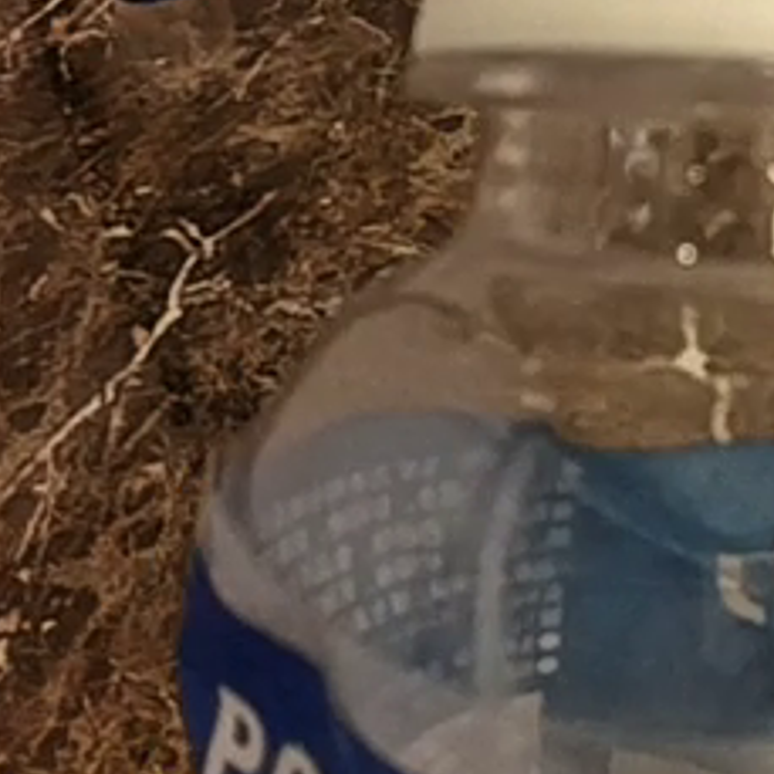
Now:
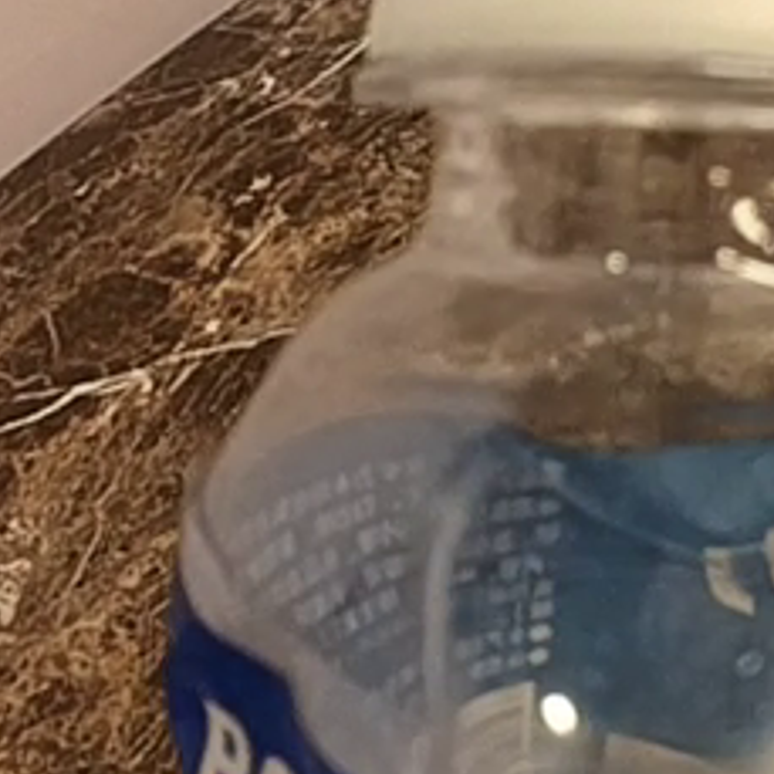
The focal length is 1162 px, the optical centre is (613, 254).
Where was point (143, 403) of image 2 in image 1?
out of view
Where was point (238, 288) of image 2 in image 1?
out of view
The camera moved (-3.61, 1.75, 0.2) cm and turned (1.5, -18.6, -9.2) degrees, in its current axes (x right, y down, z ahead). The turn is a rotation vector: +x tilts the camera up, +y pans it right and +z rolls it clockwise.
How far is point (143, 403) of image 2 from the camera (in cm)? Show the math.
Match in image 1: out of view, so can't triangulate
Depth ≈ 45.2 cm
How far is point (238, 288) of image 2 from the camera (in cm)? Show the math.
Match in image 1: out of view, so can't triangulate
Depth ≈ 50.6 cm
